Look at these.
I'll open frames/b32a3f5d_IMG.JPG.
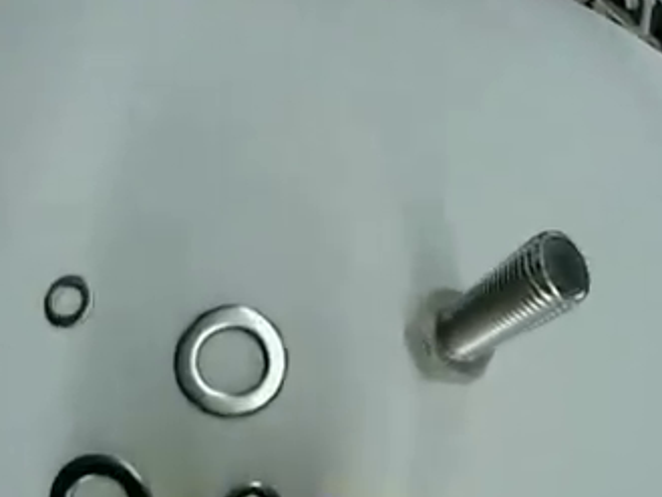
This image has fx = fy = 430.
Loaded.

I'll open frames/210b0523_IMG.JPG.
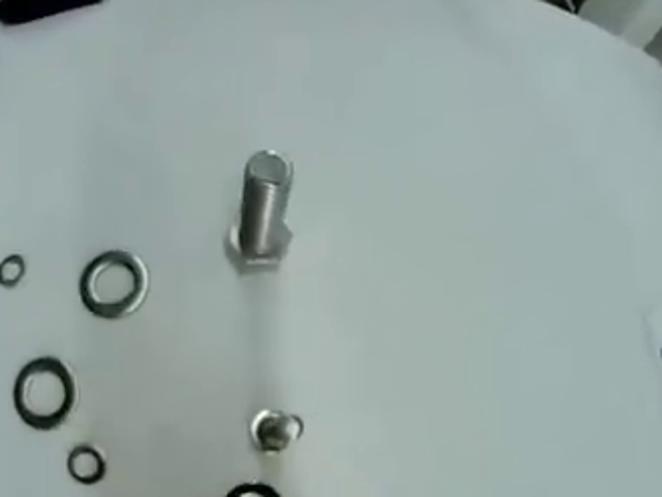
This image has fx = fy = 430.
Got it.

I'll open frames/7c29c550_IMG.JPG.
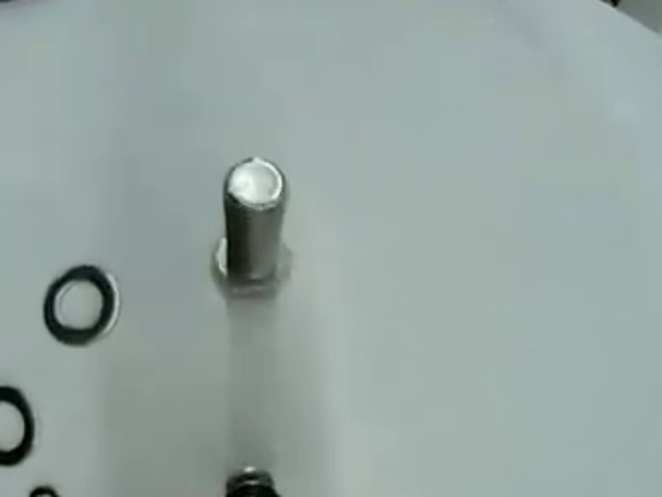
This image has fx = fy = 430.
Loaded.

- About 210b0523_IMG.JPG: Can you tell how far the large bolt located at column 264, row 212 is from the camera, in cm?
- 17.2 centimeters
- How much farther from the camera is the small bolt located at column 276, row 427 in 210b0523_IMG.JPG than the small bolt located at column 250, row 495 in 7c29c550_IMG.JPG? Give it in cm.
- 6.2 centimeters
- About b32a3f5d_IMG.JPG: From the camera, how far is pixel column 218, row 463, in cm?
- 11.1 centimeters
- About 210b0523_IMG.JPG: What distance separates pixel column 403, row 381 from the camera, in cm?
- 20.1 centimeters
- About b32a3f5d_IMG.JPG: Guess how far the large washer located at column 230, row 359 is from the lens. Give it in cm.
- 12.6 centimeters
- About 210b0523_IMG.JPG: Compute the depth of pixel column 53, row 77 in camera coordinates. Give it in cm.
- 24.2 centimeters
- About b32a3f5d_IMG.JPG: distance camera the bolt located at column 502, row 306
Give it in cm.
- 10.1 centimeters
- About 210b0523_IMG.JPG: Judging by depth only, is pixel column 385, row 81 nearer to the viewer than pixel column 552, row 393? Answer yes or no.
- No
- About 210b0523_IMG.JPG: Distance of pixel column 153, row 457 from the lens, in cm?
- 15.7 centimeters
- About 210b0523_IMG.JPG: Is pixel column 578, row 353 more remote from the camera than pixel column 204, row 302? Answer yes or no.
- Yes
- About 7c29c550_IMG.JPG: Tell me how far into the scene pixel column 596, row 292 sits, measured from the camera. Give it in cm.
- 21.5 centimeters
